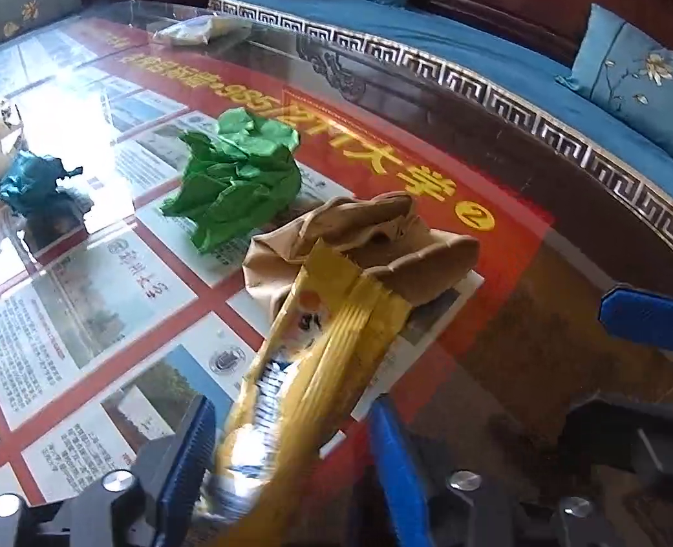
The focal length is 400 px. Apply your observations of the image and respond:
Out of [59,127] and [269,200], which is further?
[59,127]

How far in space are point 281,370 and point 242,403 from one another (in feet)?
0.05

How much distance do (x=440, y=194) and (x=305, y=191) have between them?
0.266 ft

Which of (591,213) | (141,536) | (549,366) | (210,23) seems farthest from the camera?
(210,23)

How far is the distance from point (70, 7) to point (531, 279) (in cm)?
203.4

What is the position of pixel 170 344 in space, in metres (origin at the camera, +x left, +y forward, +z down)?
(0.064, 0.142, 0.027)

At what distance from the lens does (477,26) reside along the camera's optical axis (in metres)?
1.12

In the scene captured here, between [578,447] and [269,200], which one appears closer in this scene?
[578,447]

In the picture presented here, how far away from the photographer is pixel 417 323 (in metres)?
0.16

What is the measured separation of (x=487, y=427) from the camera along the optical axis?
13.5 cm

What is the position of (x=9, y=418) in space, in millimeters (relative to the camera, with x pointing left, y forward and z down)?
(125, 107, 54)

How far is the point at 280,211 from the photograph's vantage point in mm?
201

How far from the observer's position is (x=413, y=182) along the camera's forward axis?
9.23 inches

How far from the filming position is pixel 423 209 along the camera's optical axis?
21.8cm

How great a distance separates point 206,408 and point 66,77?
18.19 inches

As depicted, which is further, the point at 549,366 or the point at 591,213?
the point at 591,213

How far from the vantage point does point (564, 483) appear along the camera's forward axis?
0.12 meters

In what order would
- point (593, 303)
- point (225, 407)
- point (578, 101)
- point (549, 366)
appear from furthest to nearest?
point (578, 101), point (593, 303), point (549, 366), point (225, 407)

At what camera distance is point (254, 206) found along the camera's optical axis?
0.17m

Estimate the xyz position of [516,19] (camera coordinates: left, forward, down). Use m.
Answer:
(-0.607, 1.003, -0.833)

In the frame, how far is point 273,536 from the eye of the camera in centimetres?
8.1

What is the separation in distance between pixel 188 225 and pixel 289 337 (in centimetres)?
10.2

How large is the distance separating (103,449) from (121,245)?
10.2cm
